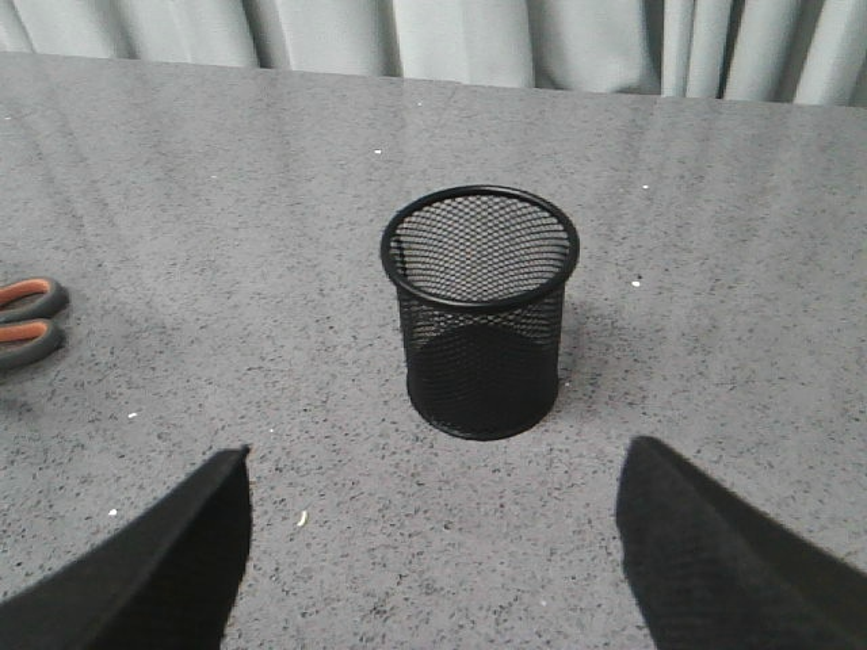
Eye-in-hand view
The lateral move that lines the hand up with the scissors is 24 cm left.
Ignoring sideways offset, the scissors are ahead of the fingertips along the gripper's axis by 28 cm.
